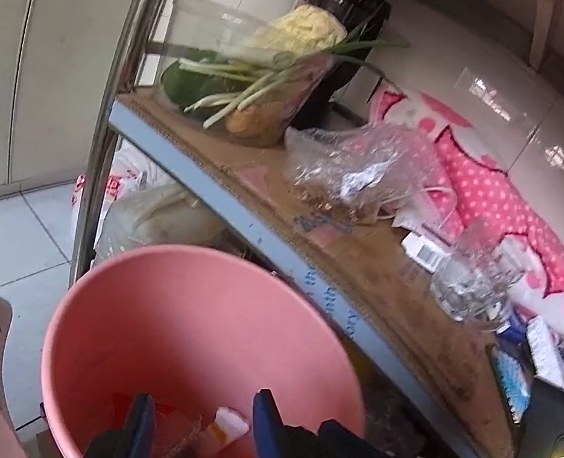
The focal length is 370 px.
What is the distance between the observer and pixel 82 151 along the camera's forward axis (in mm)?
1002

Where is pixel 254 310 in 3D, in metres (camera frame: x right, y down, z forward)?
(-0.024, 0.072, 0.324)

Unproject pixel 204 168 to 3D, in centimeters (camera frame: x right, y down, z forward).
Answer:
(-8.0, -6.6, 38.9)

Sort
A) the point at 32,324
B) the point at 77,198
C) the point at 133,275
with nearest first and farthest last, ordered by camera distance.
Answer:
the point at 133,275 → the point at 32,324 → the point at 77,198

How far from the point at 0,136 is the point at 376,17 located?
2.873 feet

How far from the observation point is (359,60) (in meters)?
0.473

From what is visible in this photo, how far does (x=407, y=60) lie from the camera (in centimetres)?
61.7

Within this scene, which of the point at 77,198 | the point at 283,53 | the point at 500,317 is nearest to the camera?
the point at 500,317

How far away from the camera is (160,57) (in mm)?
431

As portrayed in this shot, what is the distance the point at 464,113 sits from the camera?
0.583 meters

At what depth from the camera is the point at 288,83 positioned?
1.394 ft

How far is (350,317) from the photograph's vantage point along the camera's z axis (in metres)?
0.340

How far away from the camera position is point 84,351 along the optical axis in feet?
0.764

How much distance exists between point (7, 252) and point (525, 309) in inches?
42.66

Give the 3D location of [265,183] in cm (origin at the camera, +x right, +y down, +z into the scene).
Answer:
(-1.7, -4.8, 39.5)

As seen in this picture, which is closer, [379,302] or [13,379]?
[379,302]

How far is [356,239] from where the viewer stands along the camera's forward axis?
385 millimetres

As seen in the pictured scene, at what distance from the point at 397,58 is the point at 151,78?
1.424 feet

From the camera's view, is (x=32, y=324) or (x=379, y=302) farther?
(x=32, y=324)

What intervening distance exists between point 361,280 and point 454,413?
149 millimetres

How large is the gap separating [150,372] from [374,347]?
230 mm

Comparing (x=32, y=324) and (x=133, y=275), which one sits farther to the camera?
(x=32, y=324)

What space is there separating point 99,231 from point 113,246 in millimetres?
105
